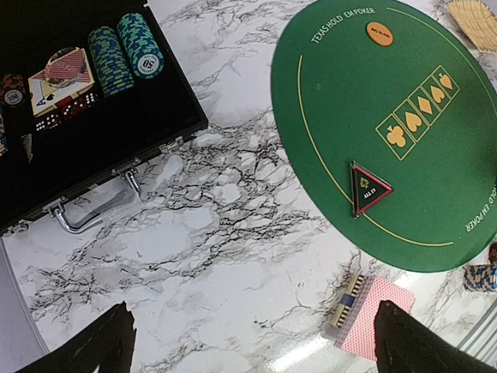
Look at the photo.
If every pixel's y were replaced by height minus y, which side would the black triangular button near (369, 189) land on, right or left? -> right
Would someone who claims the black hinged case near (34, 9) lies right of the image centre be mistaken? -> yes
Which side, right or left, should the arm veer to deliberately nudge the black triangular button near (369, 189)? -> right
